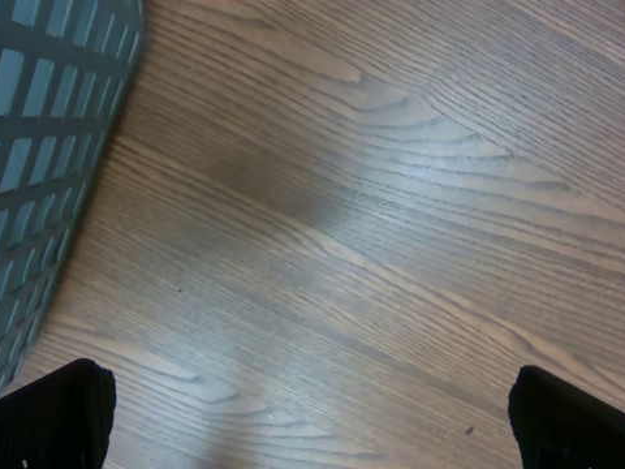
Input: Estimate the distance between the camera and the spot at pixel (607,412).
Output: 0.071 m
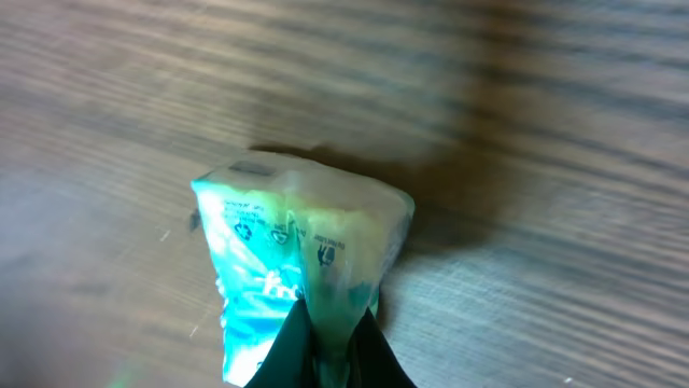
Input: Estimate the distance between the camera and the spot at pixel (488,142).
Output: 0.080 m
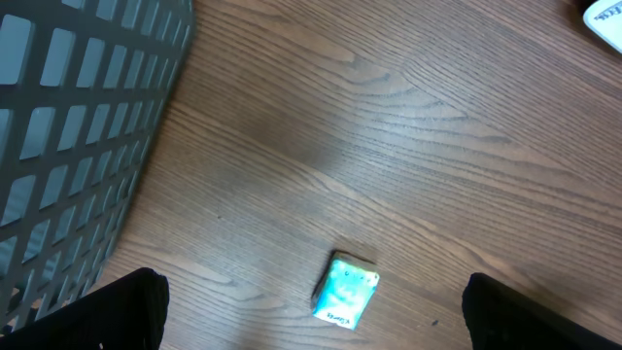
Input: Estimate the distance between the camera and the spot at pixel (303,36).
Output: 0.310 m
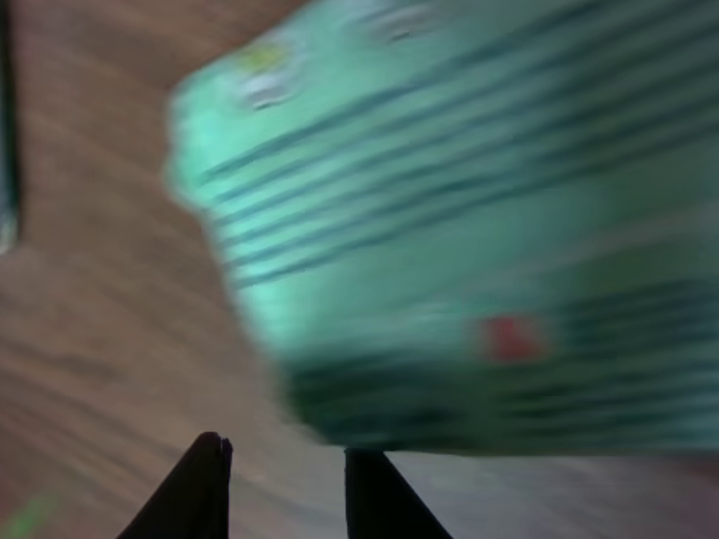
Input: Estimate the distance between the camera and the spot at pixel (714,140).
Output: 0.075 m
